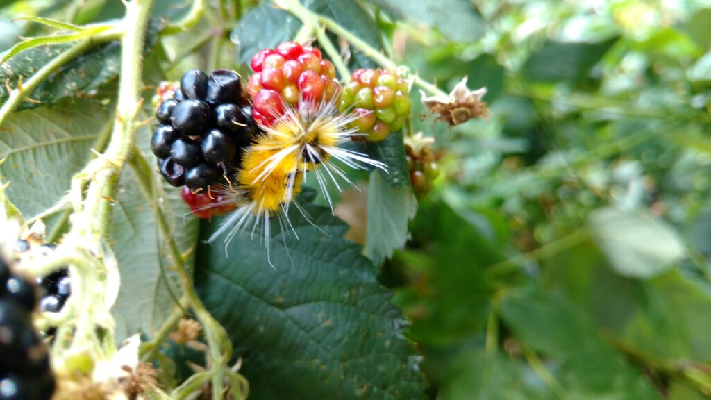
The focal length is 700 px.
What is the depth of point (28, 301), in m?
0.083
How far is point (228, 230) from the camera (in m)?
0.150
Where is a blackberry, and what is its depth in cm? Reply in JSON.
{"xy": [202, 128], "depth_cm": 12.1}
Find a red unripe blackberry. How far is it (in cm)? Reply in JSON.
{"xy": [289, 80], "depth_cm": 12.2}
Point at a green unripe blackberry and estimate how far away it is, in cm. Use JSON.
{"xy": [377, 102], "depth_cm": 12.7}
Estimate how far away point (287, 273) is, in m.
0.149
